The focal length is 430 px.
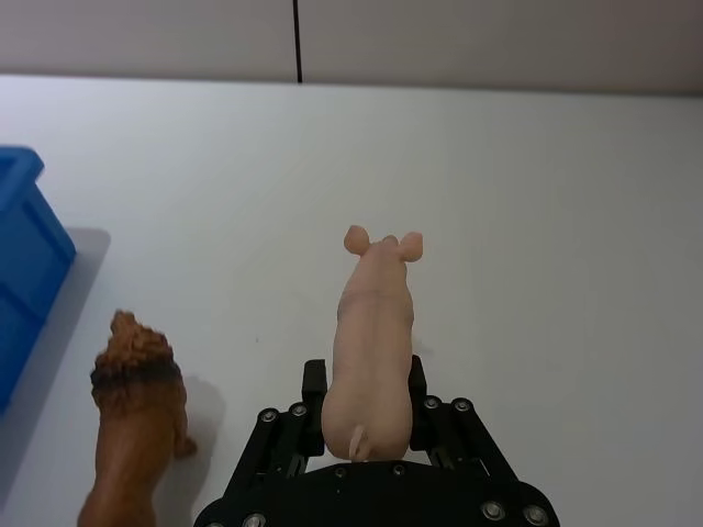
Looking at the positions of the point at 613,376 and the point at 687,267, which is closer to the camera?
the point at 613,376

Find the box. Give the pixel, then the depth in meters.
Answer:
(22, 253), 0.230 meters

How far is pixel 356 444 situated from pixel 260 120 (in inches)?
13.00

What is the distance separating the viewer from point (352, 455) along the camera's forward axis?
0.13 meters

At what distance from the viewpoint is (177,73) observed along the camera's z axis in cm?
43.9

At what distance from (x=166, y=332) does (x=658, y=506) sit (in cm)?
26.3

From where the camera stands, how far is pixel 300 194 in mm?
328

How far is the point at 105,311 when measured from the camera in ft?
0.84

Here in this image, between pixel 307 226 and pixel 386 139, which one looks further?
pixel 386 139

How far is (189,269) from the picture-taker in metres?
0.28

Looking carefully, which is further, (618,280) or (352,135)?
(352,135)

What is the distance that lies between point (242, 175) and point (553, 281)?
23.9 cm

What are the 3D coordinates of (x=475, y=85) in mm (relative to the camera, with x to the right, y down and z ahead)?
(130, -184, 443)

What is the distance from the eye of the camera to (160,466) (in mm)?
167

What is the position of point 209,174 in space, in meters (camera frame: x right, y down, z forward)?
(-0.110, -0.071, 0.341)

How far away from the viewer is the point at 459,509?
9.7 cm

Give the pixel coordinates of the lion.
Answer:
(133, 417)

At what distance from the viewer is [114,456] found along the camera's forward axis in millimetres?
158

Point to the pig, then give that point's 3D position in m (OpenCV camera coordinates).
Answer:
(374, 331), at (0.009, 0.023, 0.151)

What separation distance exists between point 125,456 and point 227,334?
97 millimetres
